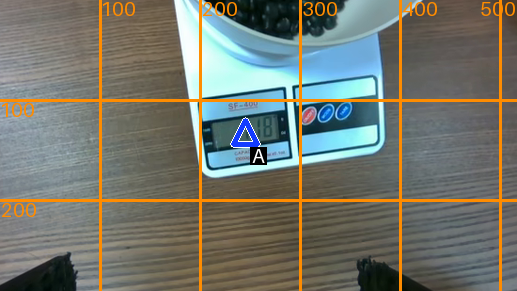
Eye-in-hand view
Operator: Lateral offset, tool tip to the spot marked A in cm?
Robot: 1.8 cm to the right
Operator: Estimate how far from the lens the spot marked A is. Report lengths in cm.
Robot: ~23.7 cm
